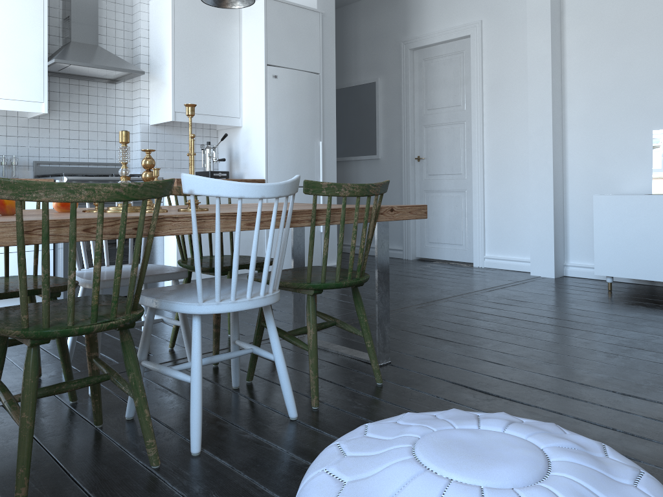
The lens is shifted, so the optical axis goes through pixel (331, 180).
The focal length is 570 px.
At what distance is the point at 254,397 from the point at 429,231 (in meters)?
4.31

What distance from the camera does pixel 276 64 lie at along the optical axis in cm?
469

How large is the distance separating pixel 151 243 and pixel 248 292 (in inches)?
14.2

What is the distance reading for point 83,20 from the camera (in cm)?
427

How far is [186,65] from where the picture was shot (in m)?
4.48

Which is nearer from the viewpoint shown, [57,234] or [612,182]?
[57,234]

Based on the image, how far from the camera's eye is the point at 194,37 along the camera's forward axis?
4536 millimetres

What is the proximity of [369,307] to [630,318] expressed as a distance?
158 centimetres

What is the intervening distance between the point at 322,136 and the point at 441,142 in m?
1.69

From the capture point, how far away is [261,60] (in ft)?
15.2

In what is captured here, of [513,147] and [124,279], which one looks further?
[513,147]

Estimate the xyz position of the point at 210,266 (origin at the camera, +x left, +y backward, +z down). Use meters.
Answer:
(0.55, -2.59, 0.39)

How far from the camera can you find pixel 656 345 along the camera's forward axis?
112 inches

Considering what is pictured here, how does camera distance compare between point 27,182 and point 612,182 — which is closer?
point 27,182

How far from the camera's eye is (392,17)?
21.6 ft

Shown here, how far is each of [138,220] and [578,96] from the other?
4.42m

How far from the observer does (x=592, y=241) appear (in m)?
4.92

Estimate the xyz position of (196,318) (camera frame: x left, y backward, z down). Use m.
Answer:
(0.43, -1.80, 0.43)

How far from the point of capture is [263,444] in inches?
69.7

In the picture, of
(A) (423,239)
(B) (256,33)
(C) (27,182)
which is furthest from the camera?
(A) (423,239)

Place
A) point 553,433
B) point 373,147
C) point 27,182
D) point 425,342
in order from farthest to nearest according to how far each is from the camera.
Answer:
point 373,147, point 425,342, point 27,182, point 553,433

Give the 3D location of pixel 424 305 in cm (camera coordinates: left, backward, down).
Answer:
(-63, -384, 84)

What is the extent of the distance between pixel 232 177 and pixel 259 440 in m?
3.32
